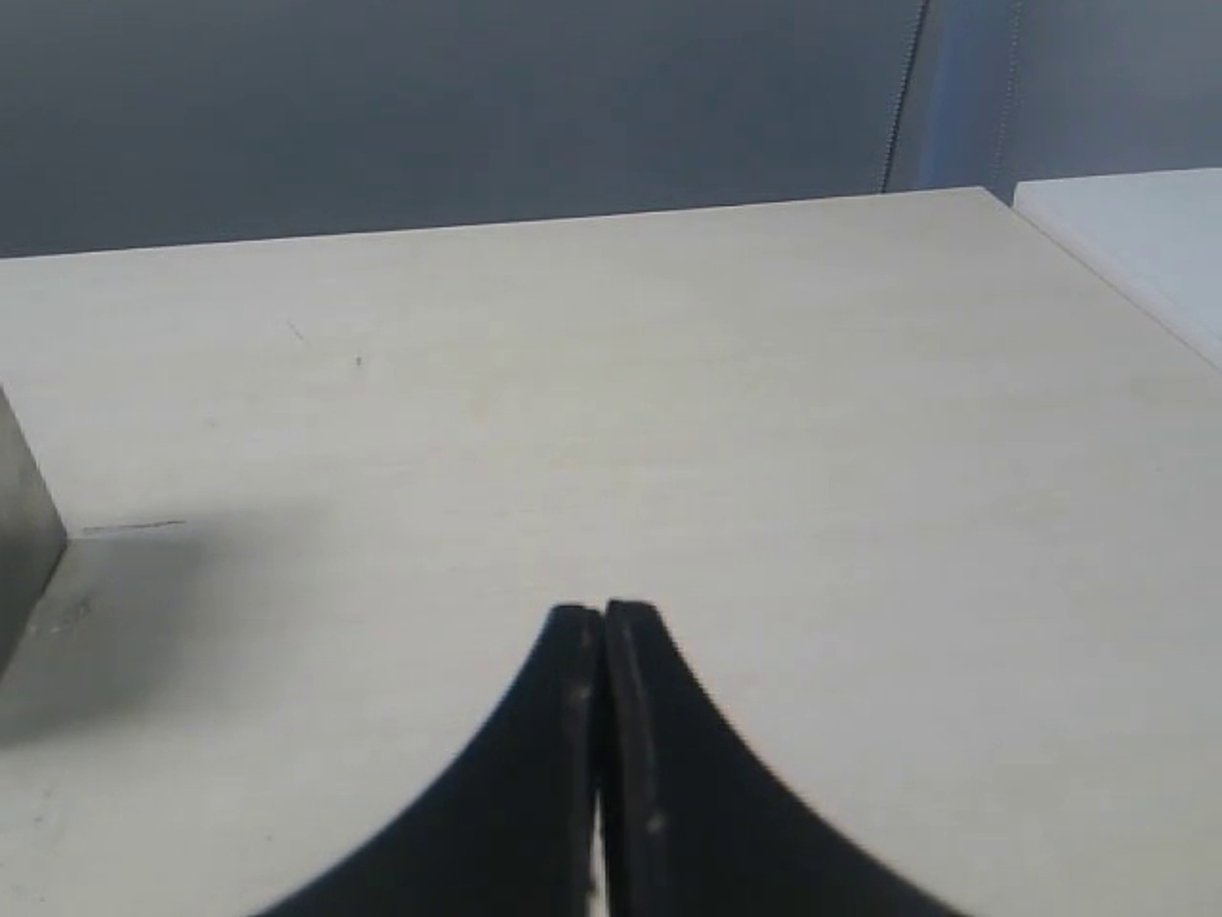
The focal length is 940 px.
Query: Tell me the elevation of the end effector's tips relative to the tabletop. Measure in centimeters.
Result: 17.3 centimetres
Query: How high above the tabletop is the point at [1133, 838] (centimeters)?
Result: 0.0 centimetres
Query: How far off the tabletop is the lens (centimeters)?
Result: 26.9 centimetres
